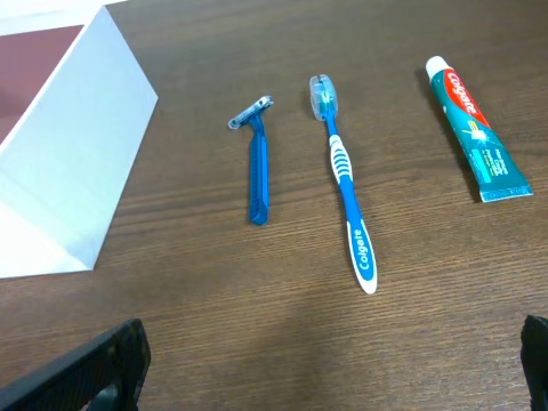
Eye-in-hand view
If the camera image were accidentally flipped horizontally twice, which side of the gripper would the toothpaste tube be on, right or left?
right
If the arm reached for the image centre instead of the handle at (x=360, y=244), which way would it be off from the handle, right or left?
left
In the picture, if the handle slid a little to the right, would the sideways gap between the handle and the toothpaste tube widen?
no
